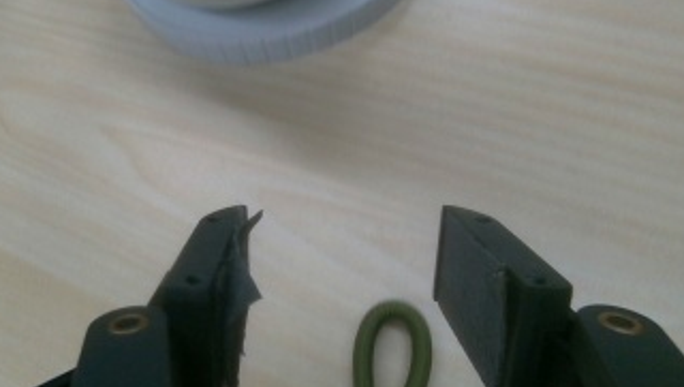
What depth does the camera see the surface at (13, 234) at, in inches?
8 inches
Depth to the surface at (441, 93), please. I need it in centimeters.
20 centimeters
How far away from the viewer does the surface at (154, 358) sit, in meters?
0.06 meters
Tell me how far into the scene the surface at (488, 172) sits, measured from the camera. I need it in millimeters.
189 millimeters
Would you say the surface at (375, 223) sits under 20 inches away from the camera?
yes
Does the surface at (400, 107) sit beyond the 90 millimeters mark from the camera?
yes
